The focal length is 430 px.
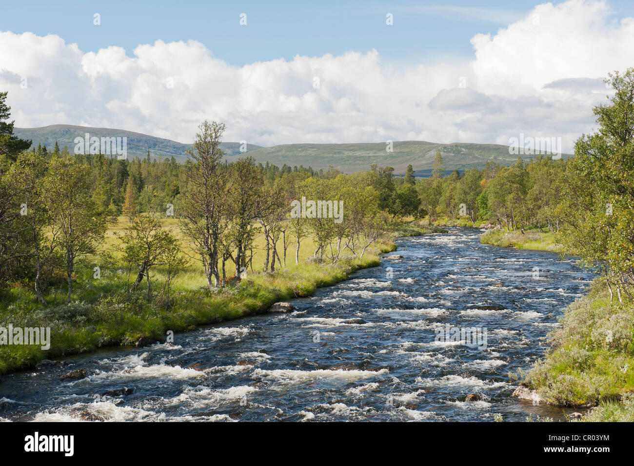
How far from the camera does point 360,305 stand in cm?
4122

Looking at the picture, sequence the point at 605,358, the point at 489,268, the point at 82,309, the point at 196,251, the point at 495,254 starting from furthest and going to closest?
the point at 495,254, the point at 489,268, the point at 196,251, the point at 82,309, the point at 605,358

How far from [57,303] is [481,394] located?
29525 millimetres

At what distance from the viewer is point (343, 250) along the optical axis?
7825 centimetres

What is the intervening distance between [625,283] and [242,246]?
105 feet

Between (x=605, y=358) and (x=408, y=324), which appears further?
(x=408, y=324)

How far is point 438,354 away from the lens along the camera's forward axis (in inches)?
1040

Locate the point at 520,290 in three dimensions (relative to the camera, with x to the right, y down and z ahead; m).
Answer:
(21.64, 6.08, 45.97)

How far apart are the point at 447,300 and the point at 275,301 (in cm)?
1691

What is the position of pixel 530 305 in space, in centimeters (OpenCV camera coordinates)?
(1930, 656, 3894)

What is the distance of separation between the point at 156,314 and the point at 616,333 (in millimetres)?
29378

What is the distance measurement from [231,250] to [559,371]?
3089 cm

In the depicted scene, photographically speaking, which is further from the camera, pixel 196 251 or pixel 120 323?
pixel 196 251

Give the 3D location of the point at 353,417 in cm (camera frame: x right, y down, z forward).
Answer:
(152, 774, 1808)

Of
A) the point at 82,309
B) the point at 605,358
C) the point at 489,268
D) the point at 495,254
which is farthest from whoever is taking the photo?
the point at 495,254

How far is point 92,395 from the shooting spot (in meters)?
20.6

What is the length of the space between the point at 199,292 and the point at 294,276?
13806mm

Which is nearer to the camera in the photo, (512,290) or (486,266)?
(512,290)

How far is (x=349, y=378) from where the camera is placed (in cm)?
2292

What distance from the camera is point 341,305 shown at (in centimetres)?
4125

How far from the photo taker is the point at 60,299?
32906 millimetres

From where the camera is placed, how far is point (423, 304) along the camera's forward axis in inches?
1614

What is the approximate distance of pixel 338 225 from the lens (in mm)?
60719
